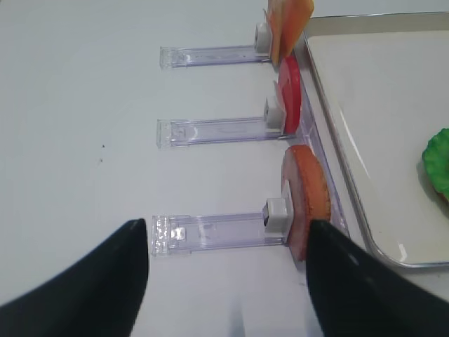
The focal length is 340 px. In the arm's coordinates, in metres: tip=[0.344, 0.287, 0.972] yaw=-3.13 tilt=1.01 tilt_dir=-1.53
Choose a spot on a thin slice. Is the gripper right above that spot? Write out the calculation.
Thin slice: at (302, 168)
Going straight down, the gripper lands at: (236, 332)
Gap right in the image ≈ 0.054 m
Gap up in the image ≈ 0.095 m
Image right, in the arm's axes = (cos(yaw), sin(yaw)) = (cos(-3.13), sin(-3.13)) = (-1.000, -0.012)
Image up, in the arm's axes = (-sin(yaw), cos(yaw)) = (0.012, -1.000)
Move = gap right · image right + gap up · image up = 0.054 · (-1.000, -0.012) + 0.095 · (0.012, -1.000) = (-0.053, -0.096) m
Goal = tip + move = (0.344, 0.287) + (-0.053, -0.096) = (0.291, 0.191) m
Distance to move = √((-0.053)² + (-0.096)²) = 0.110 m
Lined up (within 0.02 m)? 0.110 ≥ 0.02, so no
